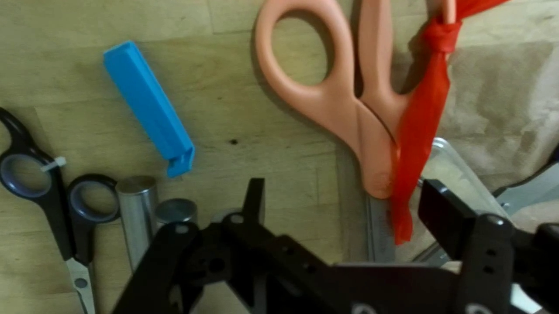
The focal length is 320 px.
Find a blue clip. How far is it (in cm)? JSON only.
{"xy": [148, 109], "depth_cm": 14.2}
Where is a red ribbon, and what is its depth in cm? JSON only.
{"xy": [421, 114], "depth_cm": 14.3}
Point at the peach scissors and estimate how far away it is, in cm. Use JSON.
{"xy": [345, 118], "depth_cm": 15.0}
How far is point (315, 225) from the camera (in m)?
0.18
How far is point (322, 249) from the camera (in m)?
0.19
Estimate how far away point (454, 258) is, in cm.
13.4
